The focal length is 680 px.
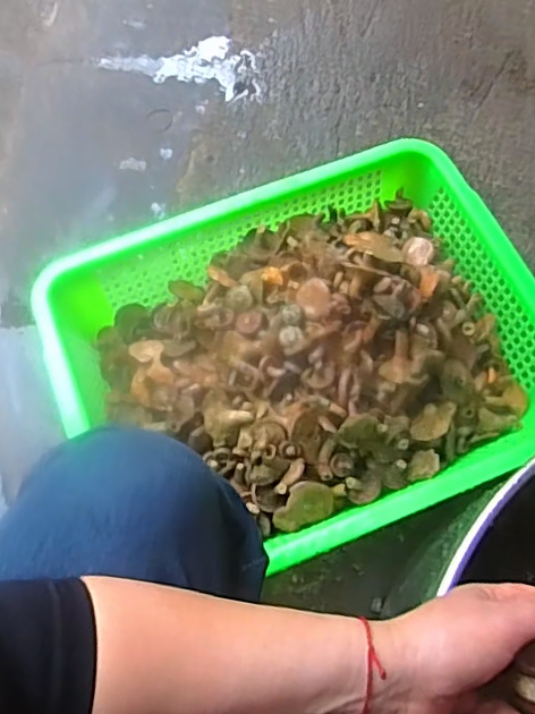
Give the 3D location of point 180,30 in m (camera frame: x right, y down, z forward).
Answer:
(-0.137, -0.518, 1.069)

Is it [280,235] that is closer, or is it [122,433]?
[122,433]

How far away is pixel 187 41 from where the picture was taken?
1.060 m

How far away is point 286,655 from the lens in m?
0.347

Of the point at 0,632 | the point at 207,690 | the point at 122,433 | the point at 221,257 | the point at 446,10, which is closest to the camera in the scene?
the point at 0,632

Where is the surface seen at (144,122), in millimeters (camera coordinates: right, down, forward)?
(-179, -341, 986)

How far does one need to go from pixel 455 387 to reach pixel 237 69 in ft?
1.994

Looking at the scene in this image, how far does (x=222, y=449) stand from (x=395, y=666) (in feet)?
1.297

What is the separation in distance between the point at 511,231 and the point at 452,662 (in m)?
0.688

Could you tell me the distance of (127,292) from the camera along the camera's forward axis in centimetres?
79.9

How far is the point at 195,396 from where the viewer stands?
74.4 cm

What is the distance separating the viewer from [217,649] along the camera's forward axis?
13.41 inches

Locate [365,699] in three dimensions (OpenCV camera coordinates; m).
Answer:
(0.051, 0.177, 0.351)

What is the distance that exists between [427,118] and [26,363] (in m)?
0.662

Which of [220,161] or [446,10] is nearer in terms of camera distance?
[220,161]

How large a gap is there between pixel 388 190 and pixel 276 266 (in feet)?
0.633

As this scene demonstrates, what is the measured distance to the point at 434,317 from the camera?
0.719 metres

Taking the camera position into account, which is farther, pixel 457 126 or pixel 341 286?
pixel 457 126

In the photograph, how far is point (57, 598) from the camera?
1.079 feet

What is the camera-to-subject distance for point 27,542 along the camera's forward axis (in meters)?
0.385

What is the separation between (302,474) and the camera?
69.3 cm

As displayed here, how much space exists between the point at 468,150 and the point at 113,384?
602mm

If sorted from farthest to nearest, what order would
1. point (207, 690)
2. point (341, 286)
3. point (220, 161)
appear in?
point (220, 161) → point (341, 286) → point (207, 690)
